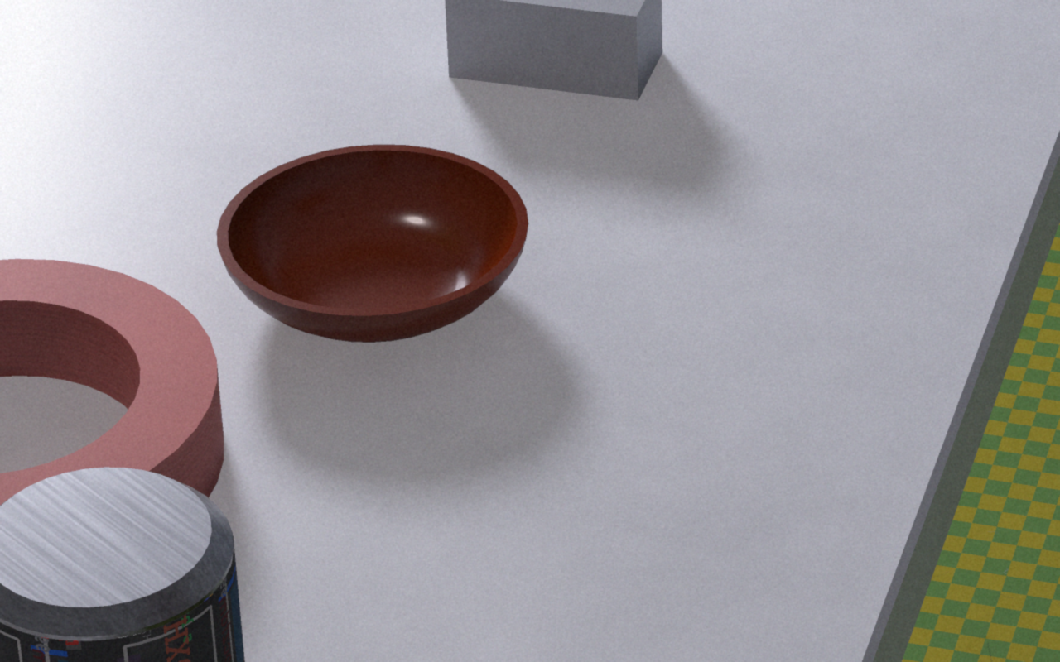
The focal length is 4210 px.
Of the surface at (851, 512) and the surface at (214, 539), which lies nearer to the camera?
the surface at (214, 539)
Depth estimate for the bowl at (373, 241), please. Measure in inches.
about 44.9 in
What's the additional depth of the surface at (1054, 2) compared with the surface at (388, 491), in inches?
about 7.4 in
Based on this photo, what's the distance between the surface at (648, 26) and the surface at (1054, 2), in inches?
about 5.0 in
